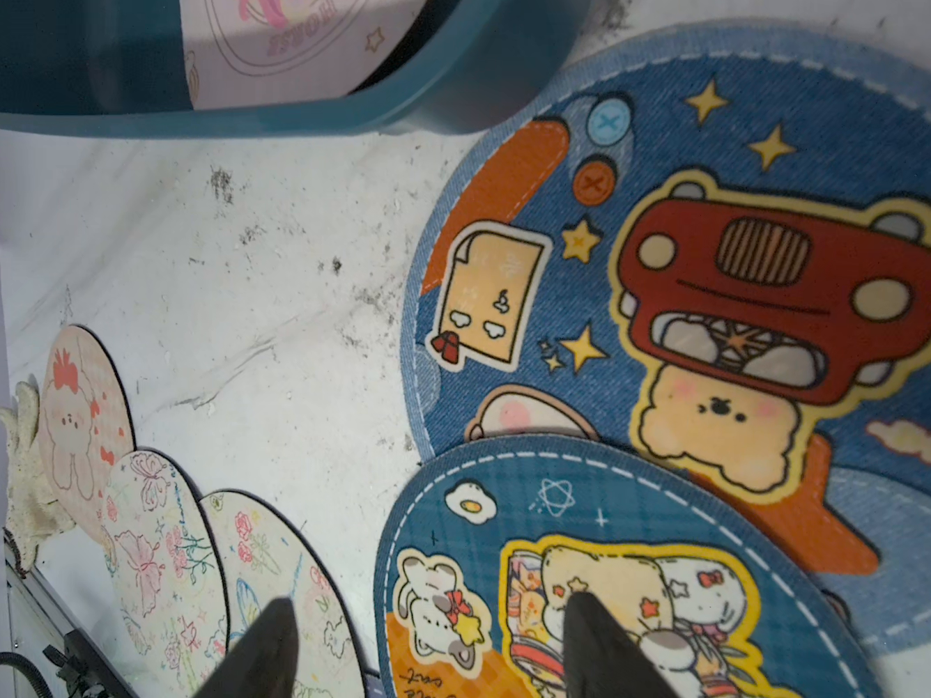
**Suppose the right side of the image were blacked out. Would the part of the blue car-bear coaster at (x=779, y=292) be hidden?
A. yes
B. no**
A. yes

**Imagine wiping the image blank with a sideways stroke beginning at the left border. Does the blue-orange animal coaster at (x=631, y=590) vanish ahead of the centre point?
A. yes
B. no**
B. no

